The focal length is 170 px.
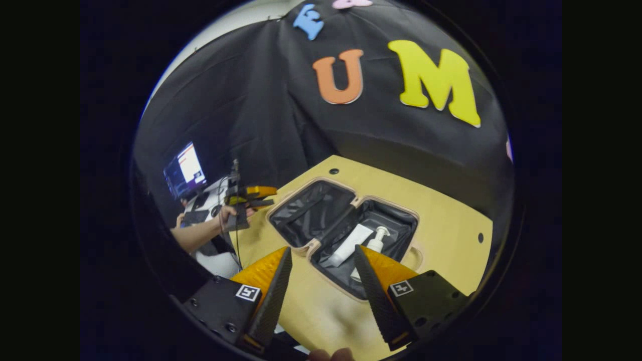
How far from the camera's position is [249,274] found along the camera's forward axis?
0.313 ft

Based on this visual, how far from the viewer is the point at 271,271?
0.101 meters

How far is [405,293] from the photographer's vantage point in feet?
0.205

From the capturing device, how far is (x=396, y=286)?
70 millimetres

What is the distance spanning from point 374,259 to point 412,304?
0.194ft

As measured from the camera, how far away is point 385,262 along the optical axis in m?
0.106

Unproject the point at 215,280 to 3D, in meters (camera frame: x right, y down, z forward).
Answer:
(-0.063, 0.059, 0.073)

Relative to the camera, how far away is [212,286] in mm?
67

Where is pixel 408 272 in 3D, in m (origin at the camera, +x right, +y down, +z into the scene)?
(0.063, 0.060, 0.090)

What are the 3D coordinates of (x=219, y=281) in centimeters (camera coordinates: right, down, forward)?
(-5.9, 5.9, 7.2)

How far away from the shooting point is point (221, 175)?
1088 mm

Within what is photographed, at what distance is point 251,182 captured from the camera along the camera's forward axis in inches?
45.98

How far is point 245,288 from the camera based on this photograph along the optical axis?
0.071m
